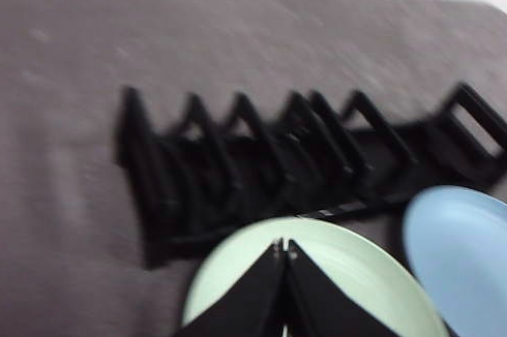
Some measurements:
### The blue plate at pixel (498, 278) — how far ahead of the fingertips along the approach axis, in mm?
285 mm.

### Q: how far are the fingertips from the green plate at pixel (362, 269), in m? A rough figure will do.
0.30 m.

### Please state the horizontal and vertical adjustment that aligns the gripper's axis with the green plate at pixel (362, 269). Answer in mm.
Right: 66 mm and down: 158 mm.

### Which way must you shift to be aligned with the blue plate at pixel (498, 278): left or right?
Right.

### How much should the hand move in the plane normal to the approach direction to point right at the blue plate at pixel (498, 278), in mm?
Right: 207 mm and down: 197 mm.

